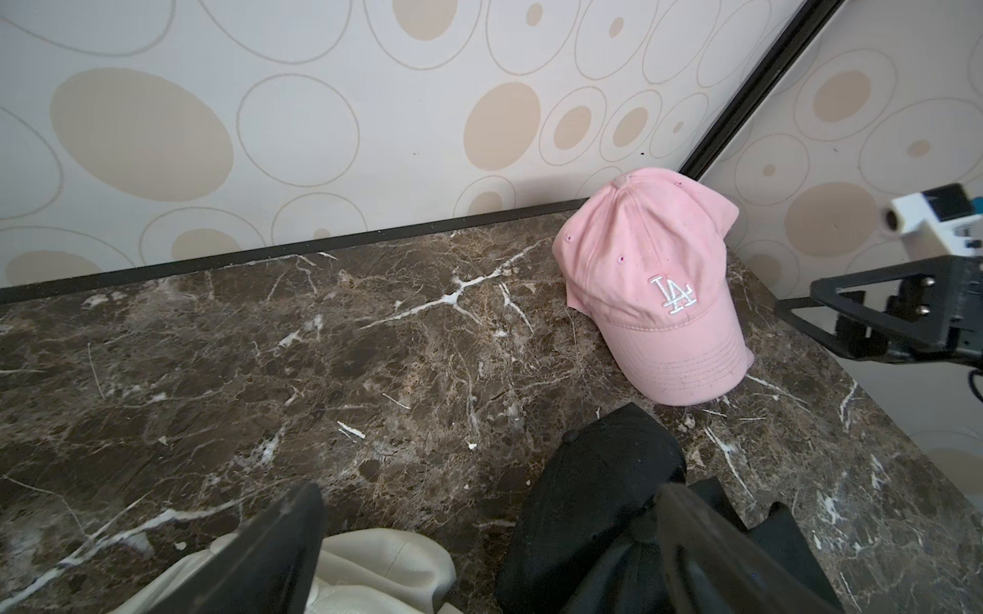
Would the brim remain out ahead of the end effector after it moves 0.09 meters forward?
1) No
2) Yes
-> 2
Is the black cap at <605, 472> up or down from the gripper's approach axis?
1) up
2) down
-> 2
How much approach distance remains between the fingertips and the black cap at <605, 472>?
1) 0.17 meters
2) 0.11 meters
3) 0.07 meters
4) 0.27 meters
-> 2
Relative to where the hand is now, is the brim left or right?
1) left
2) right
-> 2
